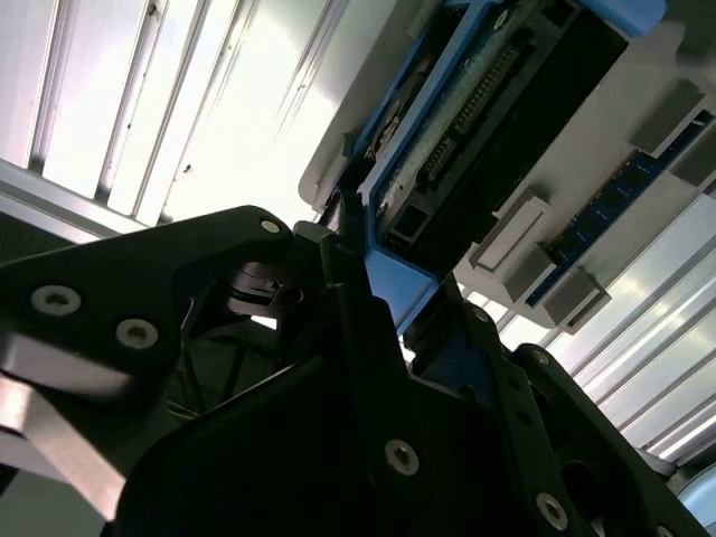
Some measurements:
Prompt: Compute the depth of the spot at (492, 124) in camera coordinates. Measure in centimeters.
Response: About 9.9 cm.

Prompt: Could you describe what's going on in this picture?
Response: A black robotic gripper reaches toward a blue-framed piece with exposed electronic parts. Around it are pale grey holders, one with a narrow dark blue strip in it, all above a shiny ribbed metal surface.

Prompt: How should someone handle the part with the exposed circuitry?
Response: Gently, by its edges

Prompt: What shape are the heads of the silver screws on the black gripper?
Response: Round

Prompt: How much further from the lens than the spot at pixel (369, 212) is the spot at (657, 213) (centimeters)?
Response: 14.7 cm farther.

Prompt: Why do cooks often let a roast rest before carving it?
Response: Resting helps the meat hold on to its juices when it is cut.

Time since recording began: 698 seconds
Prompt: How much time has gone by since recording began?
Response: It has been 698 seconds since recording began.

